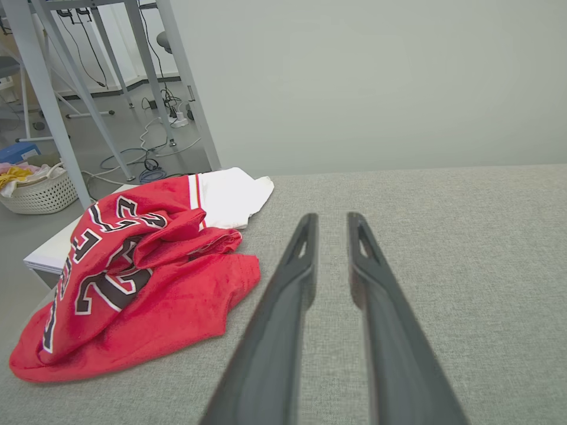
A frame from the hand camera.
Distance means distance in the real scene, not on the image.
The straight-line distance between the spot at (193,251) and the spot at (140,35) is 1425 mm.
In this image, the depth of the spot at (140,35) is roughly 1326 mm.
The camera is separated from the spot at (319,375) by 219 mm.
